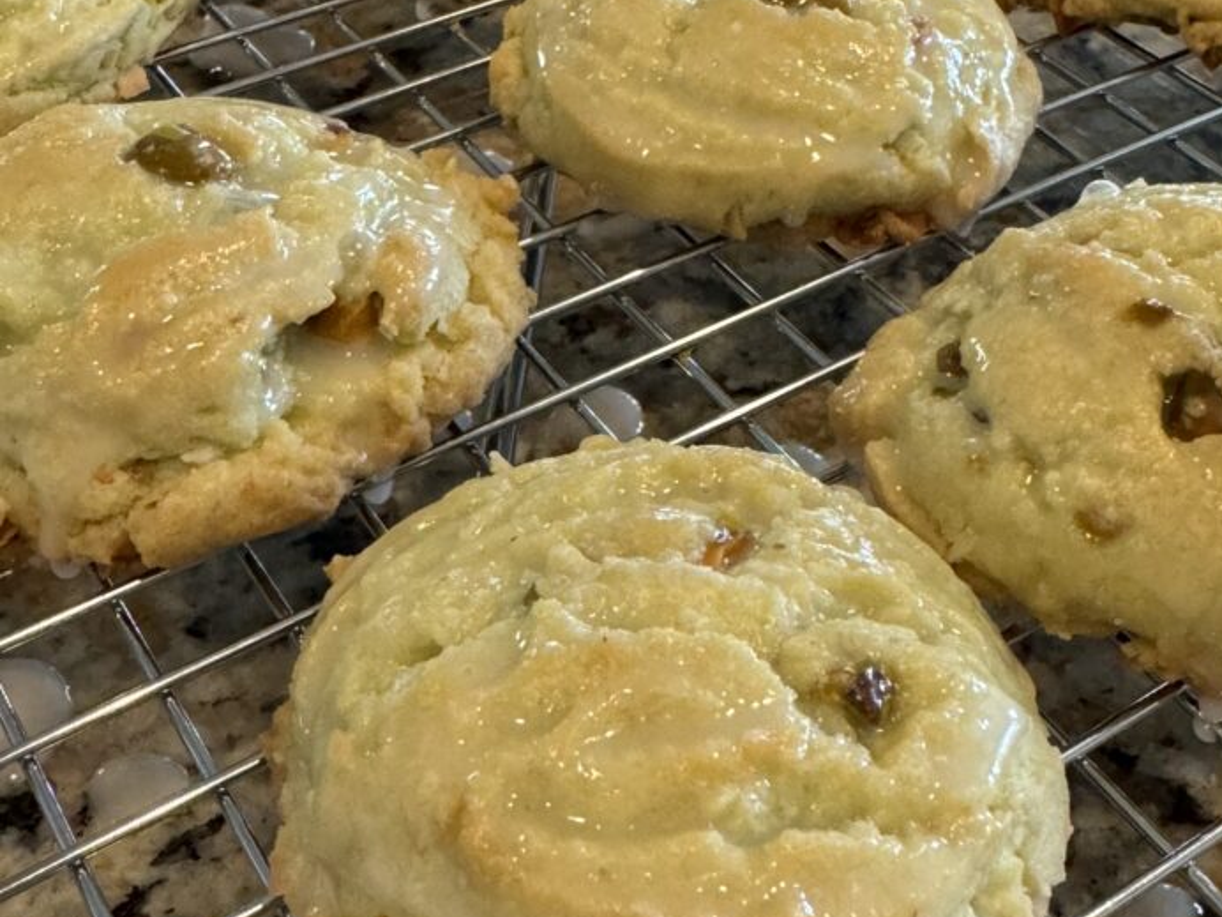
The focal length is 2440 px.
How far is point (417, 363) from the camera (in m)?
0.251
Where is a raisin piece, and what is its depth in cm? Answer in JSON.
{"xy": [181, 156], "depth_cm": 25.3}
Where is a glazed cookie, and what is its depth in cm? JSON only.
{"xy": [664, 790], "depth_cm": 20.3}
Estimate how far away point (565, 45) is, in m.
0.280
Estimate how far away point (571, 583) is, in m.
0.217
